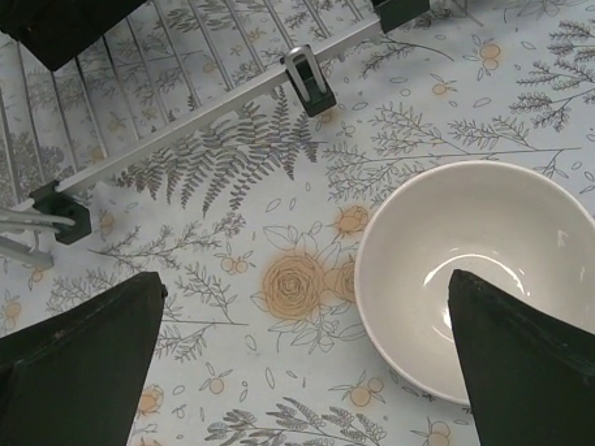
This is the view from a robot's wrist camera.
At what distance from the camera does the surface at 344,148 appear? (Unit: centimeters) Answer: ~34.3 centimeters
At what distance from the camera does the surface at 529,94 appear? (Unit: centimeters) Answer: ~31.9 centimeters
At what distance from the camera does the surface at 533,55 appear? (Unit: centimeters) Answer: ~32.6 centimeters
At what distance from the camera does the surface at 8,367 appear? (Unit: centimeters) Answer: ~7.9 centimeters
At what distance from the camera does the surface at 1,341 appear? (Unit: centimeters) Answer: ~9.4 centimeters
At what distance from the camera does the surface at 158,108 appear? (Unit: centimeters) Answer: ~39.8 centimeters
